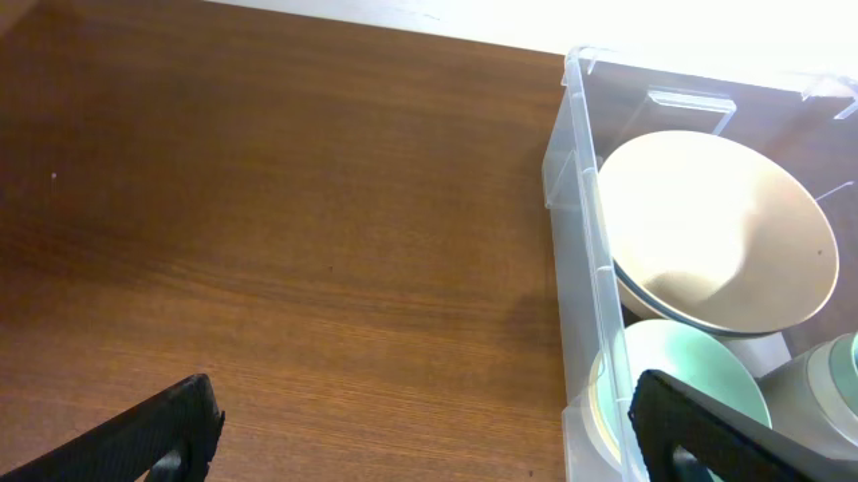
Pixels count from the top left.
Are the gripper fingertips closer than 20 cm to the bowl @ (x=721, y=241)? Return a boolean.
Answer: false
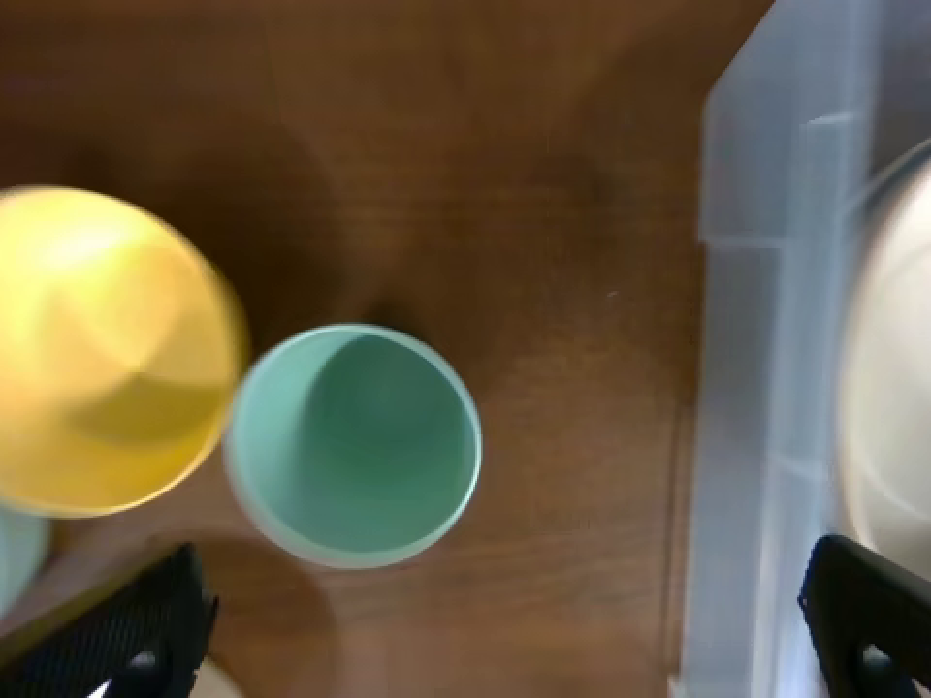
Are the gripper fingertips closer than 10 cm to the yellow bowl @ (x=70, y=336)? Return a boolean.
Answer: false
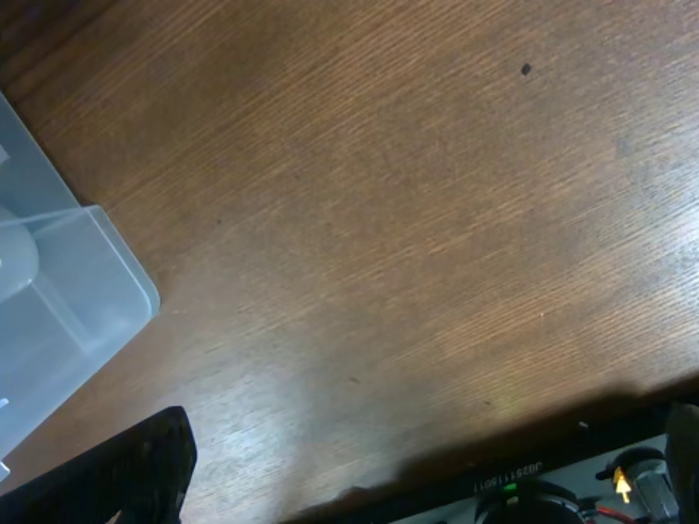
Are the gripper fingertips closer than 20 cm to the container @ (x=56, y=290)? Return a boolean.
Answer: false
